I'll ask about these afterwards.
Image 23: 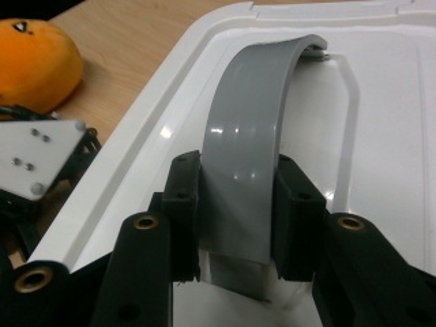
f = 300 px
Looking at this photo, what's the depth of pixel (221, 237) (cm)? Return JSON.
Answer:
{"answer_cm": 9.5}
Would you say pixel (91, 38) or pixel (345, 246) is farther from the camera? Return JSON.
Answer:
{"answer": "pixel (91, 38)"}
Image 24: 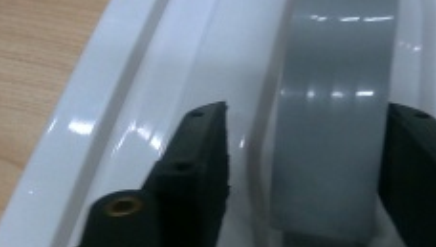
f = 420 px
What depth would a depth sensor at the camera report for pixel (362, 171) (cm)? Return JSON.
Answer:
{"answer_cm": 8.5}
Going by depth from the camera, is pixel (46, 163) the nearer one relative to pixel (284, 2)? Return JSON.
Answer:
{"answer": true}
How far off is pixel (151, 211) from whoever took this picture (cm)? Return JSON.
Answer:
{"answer_cm": 6.9}
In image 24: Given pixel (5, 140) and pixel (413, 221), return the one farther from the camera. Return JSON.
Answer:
{"answer": "pixel (5, 140)"}
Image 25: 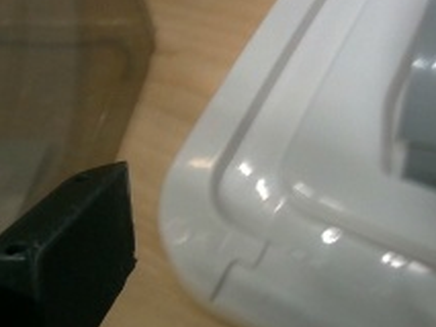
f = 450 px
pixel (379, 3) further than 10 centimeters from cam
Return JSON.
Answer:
{"answer": true}
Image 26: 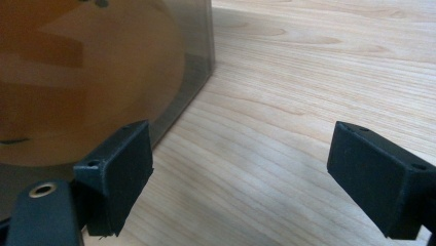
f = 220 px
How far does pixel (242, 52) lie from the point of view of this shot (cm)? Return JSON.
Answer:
{"answer_cm": 20.8}
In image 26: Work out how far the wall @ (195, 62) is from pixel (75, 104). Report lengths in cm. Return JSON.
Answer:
{"answer_cm": 9.1}
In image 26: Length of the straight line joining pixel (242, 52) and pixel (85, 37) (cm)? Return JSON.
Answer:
{"answer_cm": 14.2}
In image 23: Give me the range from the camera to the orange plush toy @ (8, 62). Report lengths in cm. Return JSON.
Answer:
{"answer_cm": 30.2}
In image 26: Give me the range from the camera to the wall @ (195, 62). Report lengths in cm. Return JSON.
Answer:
{"answer_cm": 16.8}
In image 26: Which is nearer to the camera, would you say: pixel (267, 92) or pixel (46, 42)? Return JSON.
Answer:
{"answer": "pixel (46, 42)"}
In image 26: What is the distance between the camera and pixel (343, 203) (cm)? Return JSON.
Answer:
{"answer_cm": 11.7}
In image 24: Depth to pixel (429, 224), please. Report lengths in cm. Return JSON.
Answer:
{"answer_cm": 7.1}
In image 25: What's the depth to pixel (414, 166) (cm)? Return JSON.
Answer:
{"answer_cm": 14.6}
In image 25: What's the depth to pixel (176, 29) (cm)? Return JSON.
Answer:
{"answer_cm": 21.0}
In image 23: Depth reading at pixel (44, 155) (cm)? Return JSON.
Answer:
{"answer_cm": 17.3}
